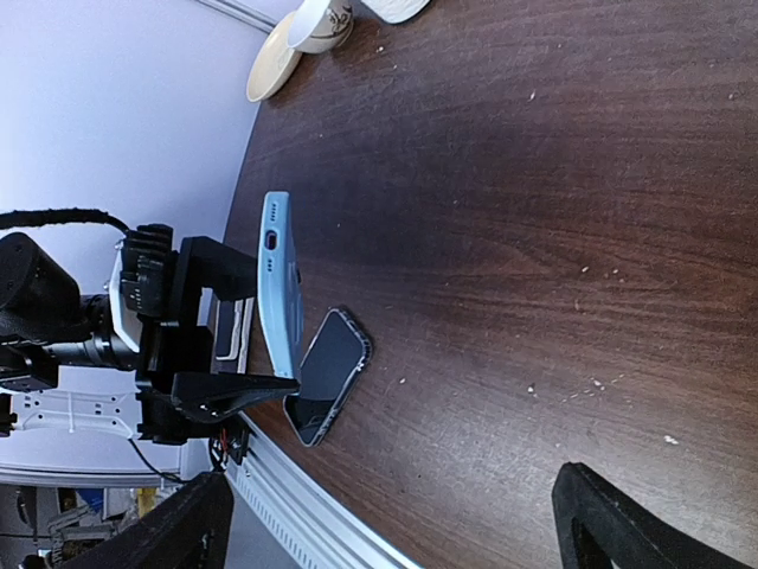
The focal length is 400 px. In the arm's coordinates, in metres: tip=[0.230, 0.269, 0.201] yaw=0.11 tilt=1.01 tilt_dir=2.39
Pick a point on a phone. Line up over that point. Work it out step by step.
Phone: pixel (338, 356)
Spot straight below the gripper: (605, 423)
Offset right in the image: about -0.253 m
Offset up in the image: about 0.066 m
Image right, in the arm's axes = (cos(yaw), sin(yaw)) = (cos(0.11), sin(0.11)) = (0.994, 0.110)
Image up, in the arm's axes = (-sin(yaw), cos(yaw)) = (-0.110, 0.994)
Move = offset right * image right + offset up * image up = -0.253 * (0.994, 0.110) + 0.066 * (-0.110, 0.994) = (-0.259, 0.038) m
Goal = tip + move = (0.230, 0.269) + (-0.259, 0.038) = (-0.029, 0.307) m
Length of the move = sqrt((-0.259)^2 + 0.038^2) = 0.262 m
Already lined up (within 0.02 m)? 0.262 >= 0.02, so no
